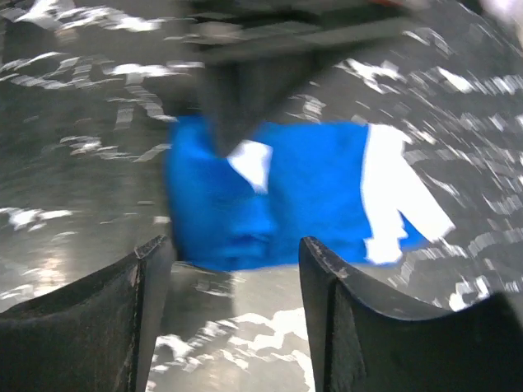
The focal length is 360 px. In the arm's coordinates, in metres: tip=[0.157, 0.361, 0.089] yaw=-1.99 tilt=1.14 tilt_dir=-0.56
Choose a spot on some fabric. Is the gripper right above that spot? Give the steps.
Fabric: pixel (319, 181)
Where the gripper would land: (208, 256)
Error right in the image ≈ 0.078 m
Error up in the image ≈ 0.052 m
Image right, in the arm's axes = (cos(yaw), sin(yaw)) = (cos(-1.99), sin(-1.99)) = (-0.407, -0.913)
Image up, in the arm's axes = (-sin(yaw), cos(yaw)) = (0.913, -0.407)
Move = error right * image right + error up * image up = 0.078 * (-0.407, -0.913) + 0.052 * (0.913, -0.407) = (0.016, -0.092) m
Goal = tip + move = (0.157, 0.361) + (0.016, -0.092) = (0.173, 0.269) m
Distance to move = sqrt(0.016^2 + (-0.092)^2) = 0.093 m
Lined up (within 0.02 m)? 0.093 >= 0.02, so no
